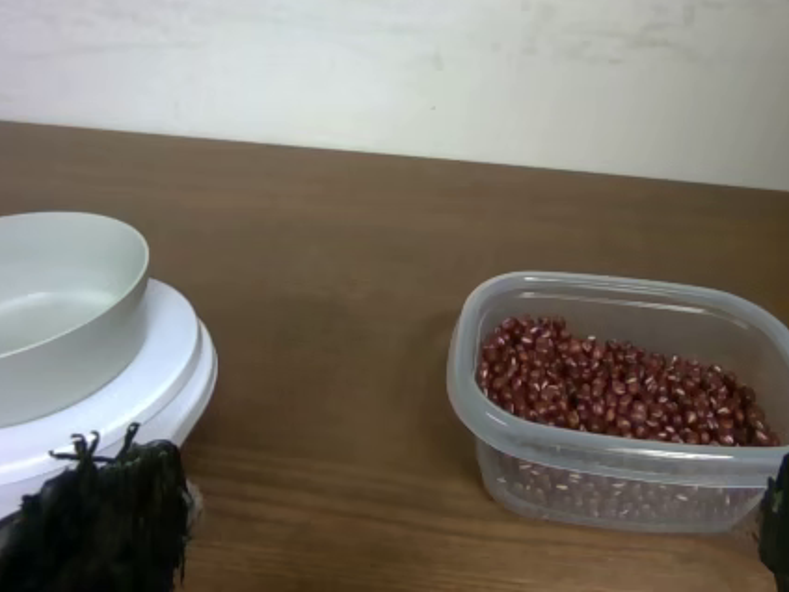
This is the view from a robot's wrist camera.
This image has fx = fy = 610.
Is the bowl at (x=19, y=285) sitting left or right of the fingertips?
From what I can see, left.
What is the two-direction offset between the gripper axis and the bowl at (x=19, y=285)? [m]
Move 0.244 m left and 0.072 m down.
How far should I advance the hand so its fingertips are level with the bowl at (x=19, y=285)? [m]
Roughly 0.204 m.
